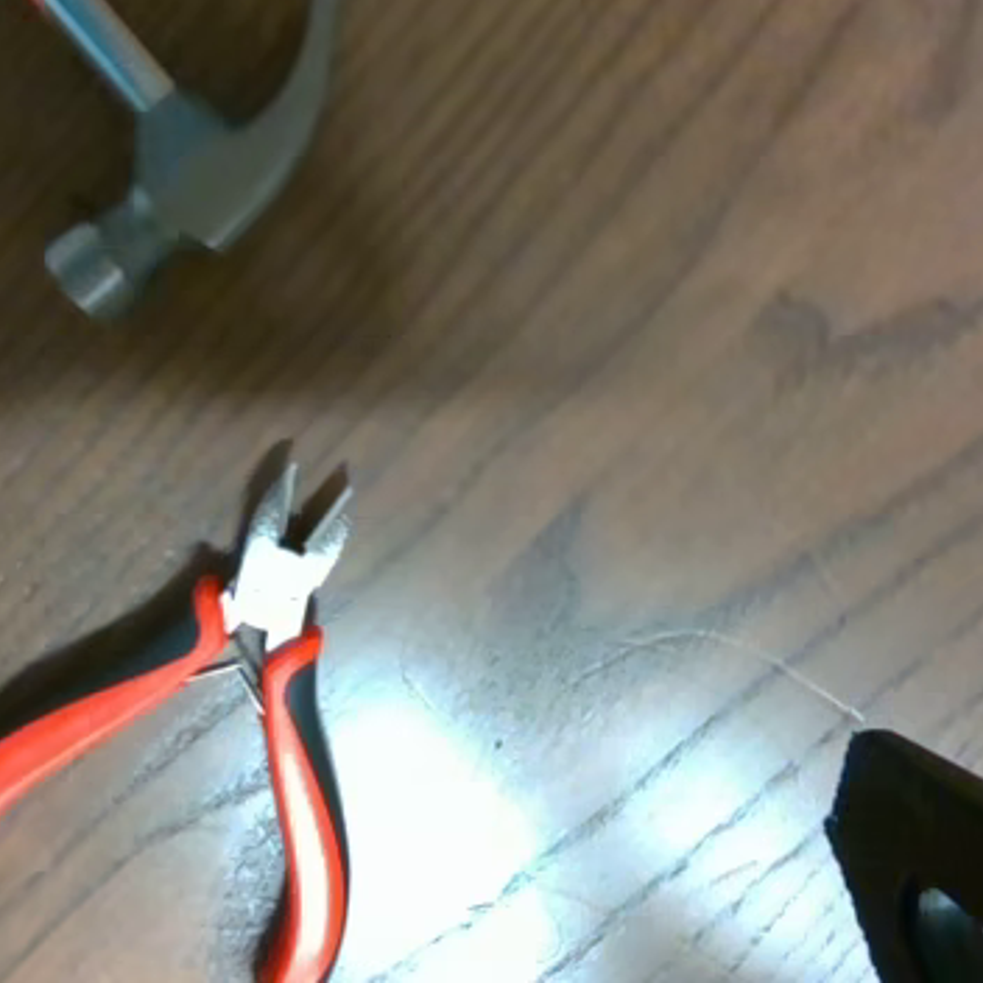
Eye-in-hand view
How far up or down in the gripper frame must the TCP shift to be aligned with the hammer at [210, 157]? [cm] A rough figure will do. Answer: Up 6 centimetres.
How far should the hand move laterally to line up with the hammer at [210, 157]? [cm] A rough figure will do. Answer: Left 3 centimetres.
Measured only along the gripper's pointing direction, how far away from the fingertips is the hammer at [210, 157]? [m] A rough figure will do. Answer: 0.08 metres.
